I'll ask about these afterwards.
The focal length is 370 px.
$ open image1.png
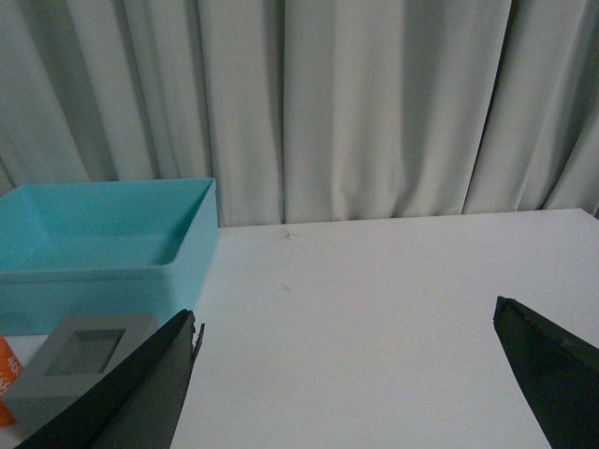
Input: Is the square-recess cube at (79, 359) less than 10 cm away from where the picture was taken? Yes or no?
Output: no
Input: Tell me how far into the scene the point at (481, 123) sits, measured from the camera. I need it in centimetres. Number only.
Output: 56.3
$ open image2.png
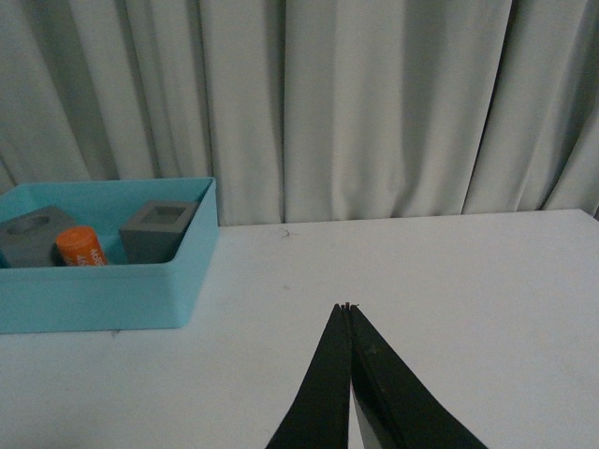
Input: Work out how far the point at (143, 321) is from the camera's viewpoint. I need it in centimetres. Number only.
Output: 43.9
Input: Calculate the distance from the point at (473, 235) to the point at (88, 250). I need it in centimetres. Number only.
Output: 57.5
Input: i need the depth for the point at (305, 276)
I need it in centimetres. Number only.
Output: 53.7
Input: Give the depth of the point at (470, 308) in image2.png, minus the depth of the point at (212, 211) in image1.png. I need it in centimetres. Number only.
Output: -10.1
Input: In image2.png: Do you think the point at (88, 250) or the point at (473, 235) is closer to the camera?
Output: point at (88, 250)
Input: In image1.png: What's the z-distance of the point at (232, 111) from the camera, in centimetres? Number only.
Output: 53.4
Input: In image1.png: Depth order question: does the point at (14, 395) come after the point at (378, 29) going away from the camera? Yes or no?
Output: no
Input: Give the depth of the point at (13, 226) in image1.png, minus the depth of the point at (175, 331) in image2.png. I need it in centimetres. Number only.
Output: 10.8
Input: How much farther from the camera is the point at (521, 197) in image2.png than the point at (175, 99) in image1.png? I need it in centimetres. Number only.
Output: 13.2
